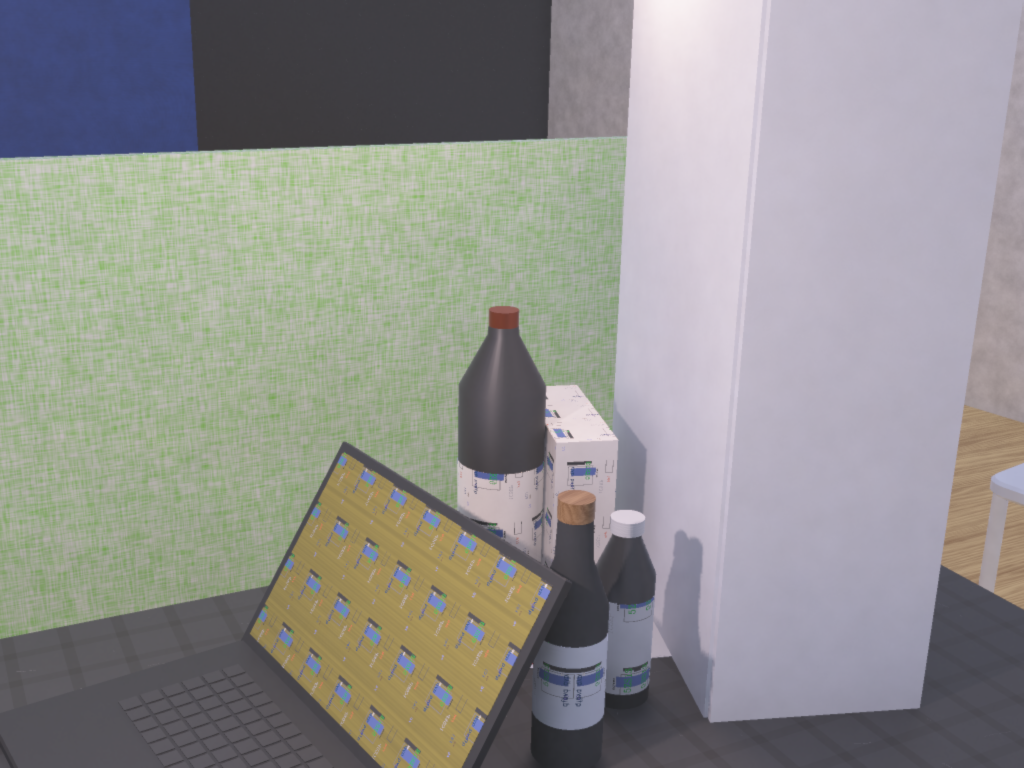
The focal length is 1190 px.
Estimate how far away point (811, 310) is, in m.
0.943
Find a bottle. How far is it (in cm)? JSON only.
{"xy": [628, 610], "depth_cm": 103.5}
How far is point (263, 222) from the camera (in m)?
1.507
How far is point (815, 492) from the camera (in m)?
0.994
